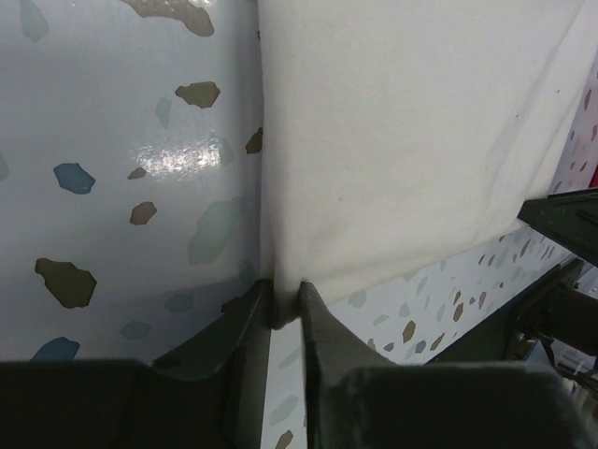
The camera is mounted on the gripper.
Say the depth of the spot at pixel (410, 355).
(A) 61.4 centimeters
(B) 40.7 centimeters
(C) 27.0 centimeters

(C)

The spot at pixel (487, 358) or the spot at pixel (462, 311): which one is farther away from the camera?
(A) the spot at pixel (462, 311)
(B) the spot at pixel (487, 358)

(B)

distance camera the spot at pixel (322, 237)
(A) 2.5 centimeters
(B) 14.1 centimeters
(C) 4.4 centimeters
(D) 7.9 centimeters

(B)

